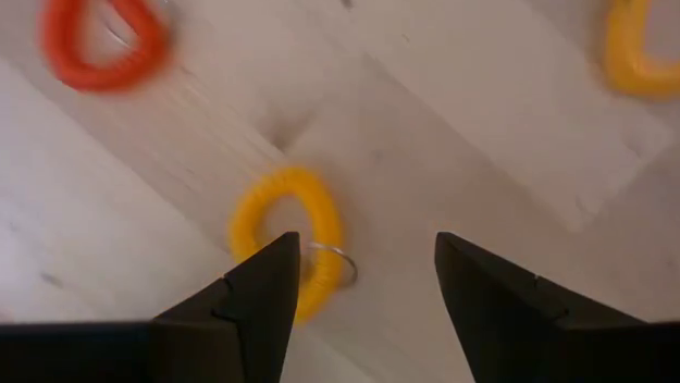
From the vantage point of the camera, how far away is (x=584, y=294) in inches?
5.81

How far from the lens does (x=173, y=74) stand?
14.5cm

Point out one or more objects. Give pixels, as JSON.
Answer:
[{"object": "yellow ring", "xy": [326, 222]}, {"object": "orange ring", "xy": [101, 42]}]

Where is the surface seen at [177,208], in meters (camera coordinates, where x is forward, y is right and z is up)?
(0.154, -0.071, -0.007)

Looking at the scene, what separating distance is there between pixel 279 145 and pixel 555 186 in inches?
4.46

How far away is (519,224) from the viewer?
0.145 meters

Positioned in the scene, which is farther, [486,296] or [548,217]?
[548,217]

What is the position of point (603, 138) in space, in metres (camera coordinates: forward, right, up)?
(0.138, 0.103, 0.021)

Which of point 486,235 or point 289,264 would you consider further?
point 486,235

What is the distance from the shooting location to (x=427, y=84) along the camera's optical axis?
0.139 m

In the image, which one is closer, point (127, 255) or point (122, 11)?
point (122, 11)

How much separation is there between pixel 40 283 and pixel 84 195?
0.164ft

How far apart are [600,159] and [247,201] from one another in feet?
0.466

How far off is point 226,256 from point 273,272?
8.7 centimetres

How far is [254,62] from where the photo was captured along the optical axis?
14.2 cm

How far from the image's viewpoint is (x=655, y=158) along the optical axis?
0.137m

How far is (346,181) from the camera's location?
5.79 inches

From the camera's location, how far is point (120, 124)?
5.89 inches
